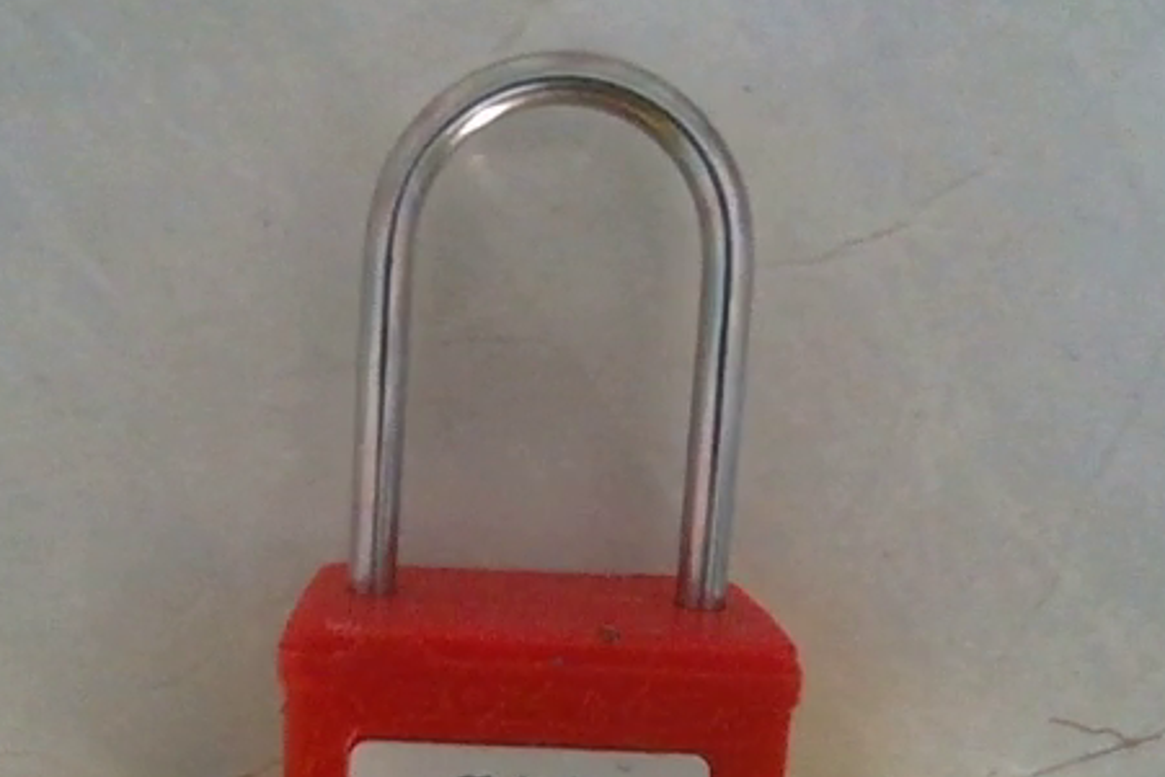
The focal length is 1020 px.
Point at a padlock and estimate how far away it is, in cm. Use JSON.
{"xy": [538, 757], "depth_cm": 7.3}
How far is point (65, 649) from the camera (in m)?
0.095
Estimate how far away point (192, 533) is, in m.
0.093
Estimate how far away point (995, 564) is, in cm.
9.2
